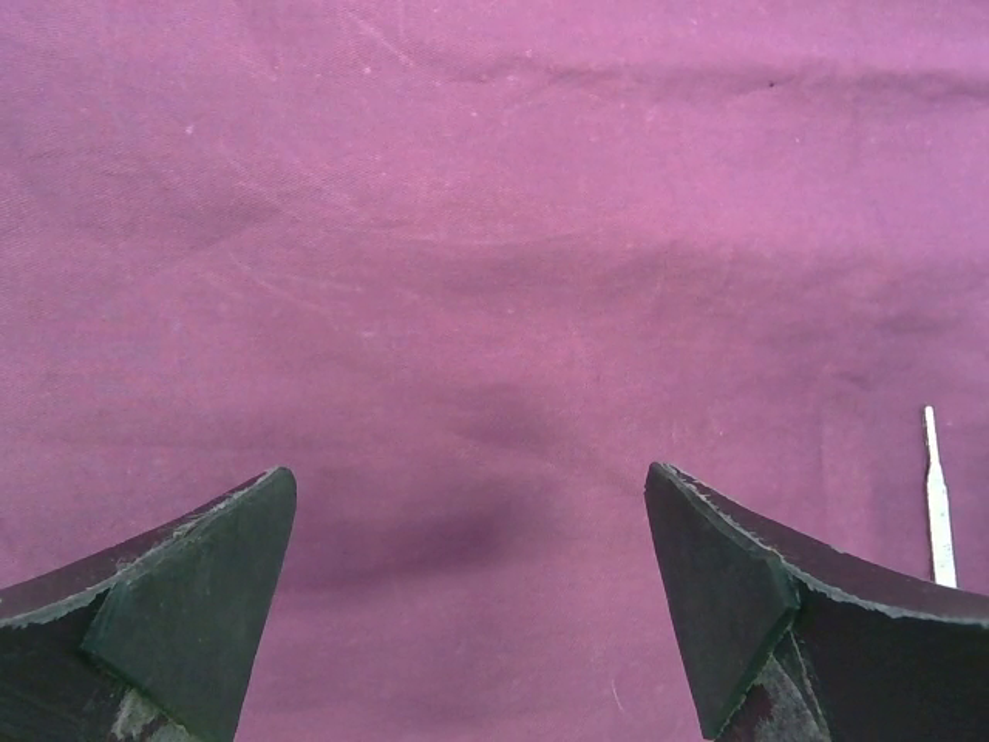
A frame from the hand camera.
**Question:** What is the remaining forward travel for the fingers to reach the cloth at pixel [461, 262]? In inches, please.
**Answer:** approximately 3.0in

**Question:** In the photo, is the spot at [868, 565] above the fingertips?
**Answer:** no

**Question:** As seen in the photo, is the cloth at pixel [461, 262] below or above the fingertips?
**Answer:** above

